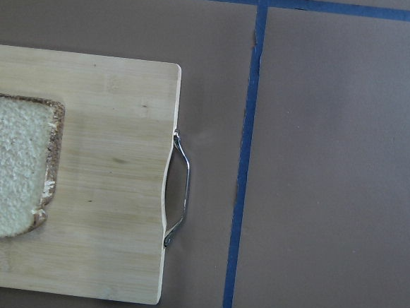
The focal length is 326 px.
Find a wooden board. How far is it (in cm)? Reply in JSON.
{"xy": [113, 124], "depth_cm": 31.9}
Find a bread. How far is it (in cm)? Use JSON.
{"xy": [21, 163], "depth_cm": 31.9}
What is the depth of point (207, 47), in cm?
32.6
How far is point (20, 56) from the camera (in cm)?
31.9
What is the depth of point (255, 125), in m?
0.330
